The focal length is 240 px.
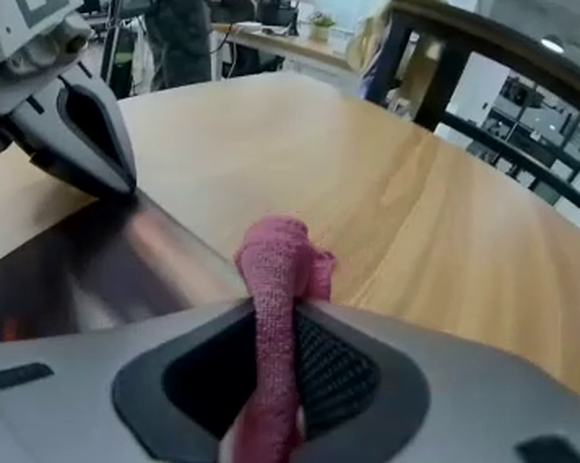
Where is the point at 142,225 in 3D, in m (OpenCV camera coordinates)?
(-0.112, -0.001, 0.169)

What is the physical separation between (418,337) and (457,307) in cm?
14.0

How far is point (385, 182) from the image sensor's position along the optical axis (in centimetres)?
27.6

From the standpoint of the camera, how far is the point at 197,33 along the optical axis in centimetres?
73.0

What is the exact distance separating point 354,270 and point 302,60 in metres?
1.023

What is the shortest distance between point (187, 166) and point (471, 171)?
43.2cm

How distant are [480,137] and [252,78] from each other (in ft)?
1.768

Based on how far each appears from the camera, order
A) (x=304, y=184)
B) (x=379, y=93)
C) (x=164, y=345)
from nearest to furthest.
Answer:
(x=164, y=345)
(x=304, y=184)
(x=379, y=93)

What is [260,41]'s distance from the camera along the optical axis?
3.079ft

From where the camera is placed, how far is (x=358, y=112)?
0.413 meters

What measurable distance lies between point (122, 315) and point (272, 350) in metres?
0.096

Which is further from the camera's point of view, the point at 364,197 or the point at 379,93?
the point at 379,93

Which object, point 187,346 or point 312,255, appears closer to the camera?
point 187,346

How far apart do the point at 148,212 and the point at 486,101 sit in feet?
19.341

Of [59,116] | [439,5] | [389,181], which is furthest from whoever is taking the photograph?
[439,5]

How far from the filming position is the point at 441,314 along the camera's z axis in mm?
175

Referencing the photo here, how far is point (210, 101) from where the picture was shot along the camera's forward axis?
32.6cm

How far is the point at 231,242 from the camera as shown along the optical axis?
179 millimetres

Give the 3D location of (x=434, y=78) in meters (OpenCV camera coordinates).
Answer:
(0.342, -0.334, 0.448)

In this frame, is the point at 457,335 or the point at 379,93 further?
the point at 379,93

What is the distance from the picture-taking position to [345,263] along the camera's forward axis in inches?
7.45

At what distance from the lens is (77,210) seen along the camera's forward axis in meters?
0.160

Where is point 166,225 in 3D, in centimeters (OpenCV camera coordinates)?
(-9.4, -0.2, 17.4)
